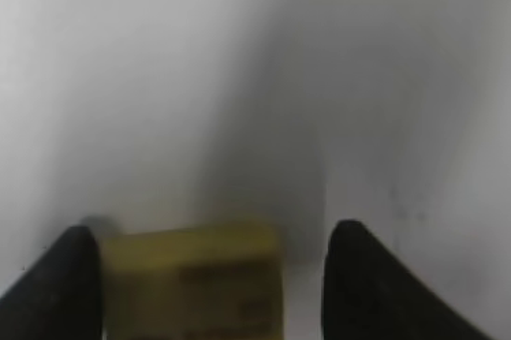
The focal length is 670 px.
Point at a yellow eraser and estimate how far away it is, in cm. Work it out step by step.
Position in the image: (189, 294)
Edges: (104, 304), (280, 284)
Span in the image = sqrt((280 - 104)^2 + (304 - 284)^2) = 177 px
True span ≈ 2.9 cm
Distance = focal length * true span / span in the image = 670 * 2.9 / 177 = 11.0 cm
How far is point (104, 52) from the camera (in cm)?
11.1
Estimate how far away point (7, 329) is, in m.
0.084
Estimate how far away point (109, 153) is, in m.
0.117
